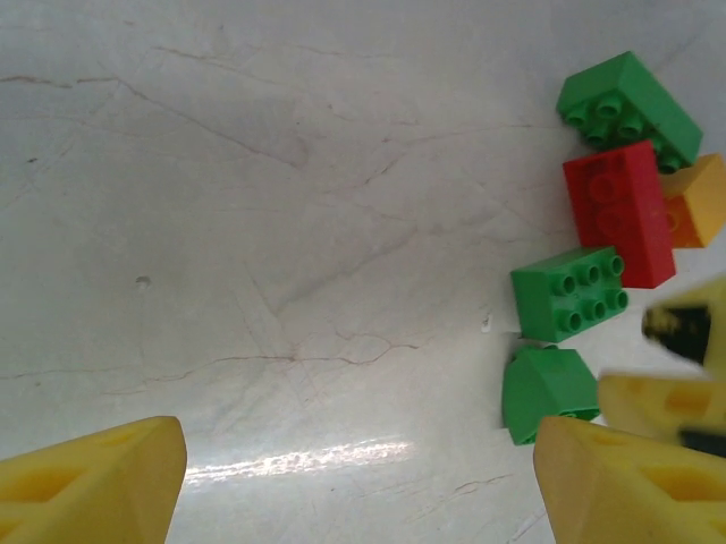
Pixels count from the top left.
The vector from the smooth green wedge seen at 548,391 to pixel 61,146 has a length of 18.8 centimetres.
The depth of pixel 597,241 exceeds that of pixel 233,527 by 6.6 centimetres.
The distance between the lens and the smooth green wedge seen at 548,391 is 17.7 centimetres.
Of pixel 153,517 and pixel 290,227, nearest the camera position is pixel 153,517.
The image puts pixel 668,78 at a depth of 25.0 centimetres.
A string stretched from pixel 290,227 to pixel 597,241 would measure 15.0 centimetres.
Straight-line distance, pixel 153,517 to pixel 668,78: 31.5 centimetres.
